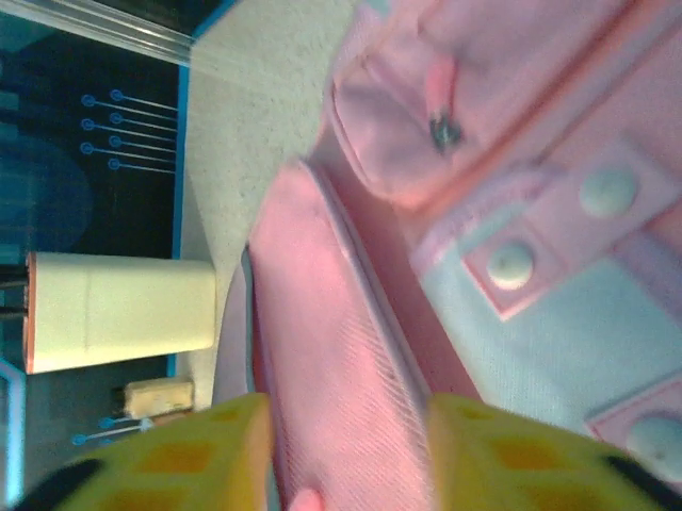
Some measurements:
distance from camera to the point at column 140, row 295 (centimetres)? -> Its depth is about 49.7 cm.
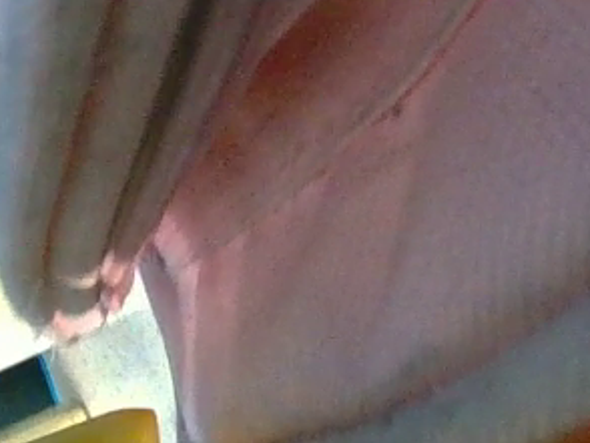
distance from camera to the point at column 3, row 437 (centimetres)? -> Its depth is about 59.2 cm.
